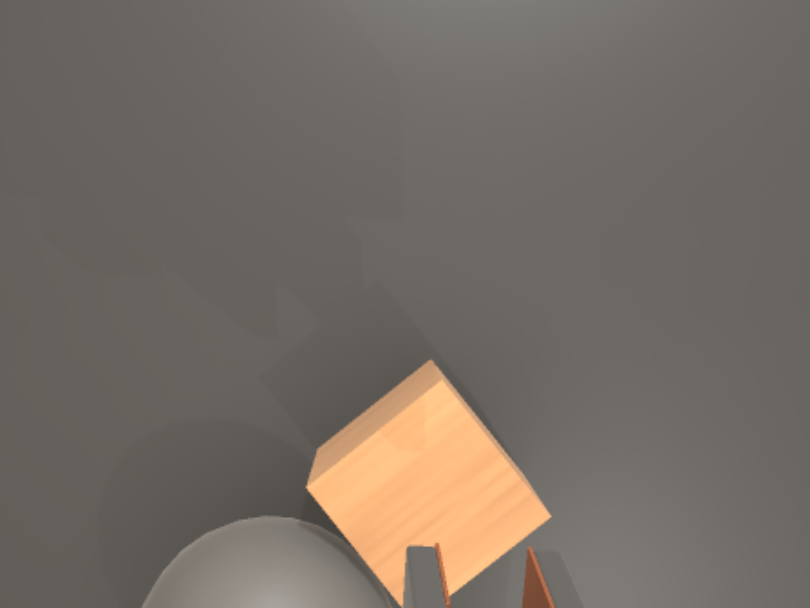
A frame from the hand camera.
fingertips to the cube (m): 0.05
the surface at (487, 395) gripper-relative location (m; count right and down and forward as positive): [+0.02, +0.00, +0.10]
